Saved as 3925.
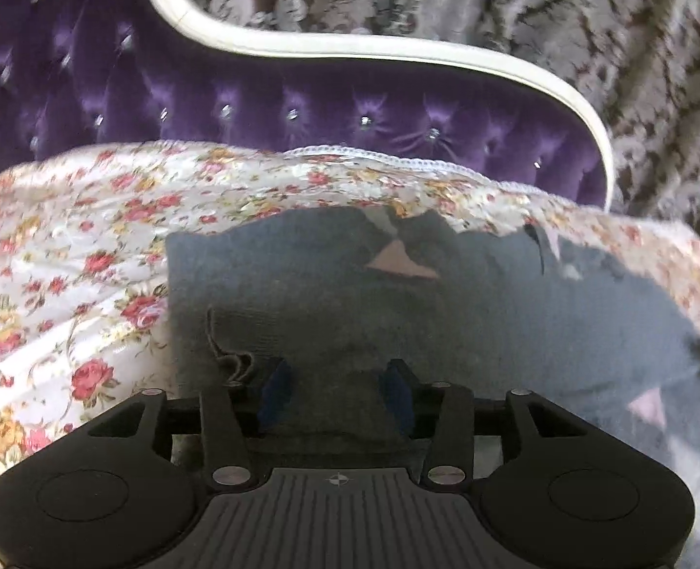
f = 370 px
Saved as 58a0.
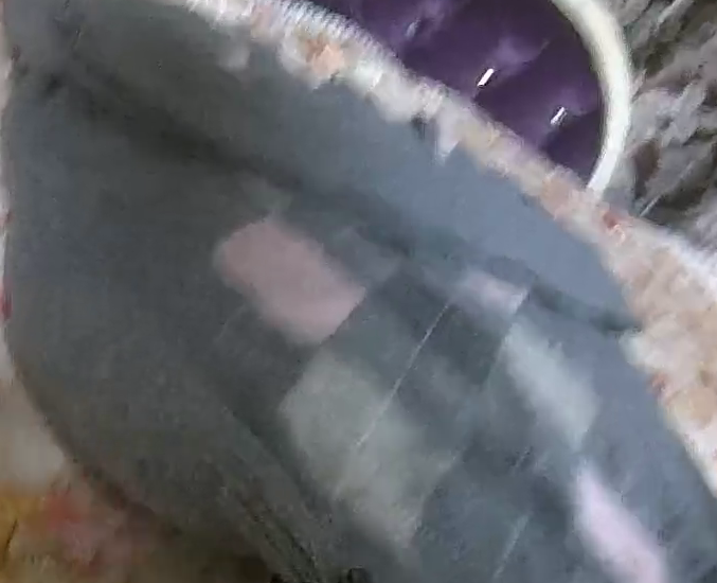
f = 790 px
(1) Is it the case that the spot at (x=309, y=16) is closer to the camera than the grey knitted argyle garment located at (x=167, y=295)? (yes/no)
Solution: no
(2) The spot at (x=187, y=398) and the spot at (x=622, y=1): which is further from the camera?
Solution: the spot at (x=622, y=1)
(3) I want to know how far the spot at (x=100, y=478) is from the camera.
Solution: 0.185 meters
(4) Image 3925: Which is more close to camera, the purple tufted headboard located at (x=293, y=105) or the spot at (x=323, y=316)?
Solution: the spot at (x=323, y=316)
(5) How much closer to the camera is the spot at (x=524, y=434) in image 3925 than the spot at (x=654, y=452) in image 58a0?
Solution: 0.287 meters
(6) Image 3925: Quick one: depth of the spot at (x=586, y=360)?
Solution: 0.187 meters
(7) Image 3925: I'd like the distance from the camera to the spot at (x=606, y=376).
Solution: 0.176 meters
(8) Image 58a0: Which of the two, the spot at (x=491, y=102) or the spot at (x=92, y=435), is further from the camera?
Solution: the spot at (x=491, y=102)
